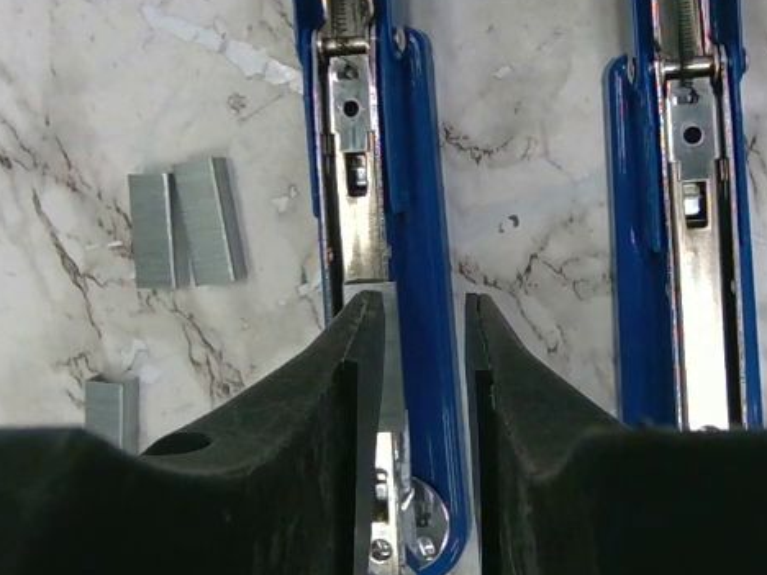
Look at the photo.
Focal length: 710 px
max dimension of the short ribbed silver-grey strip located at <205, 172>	0.03 meters.
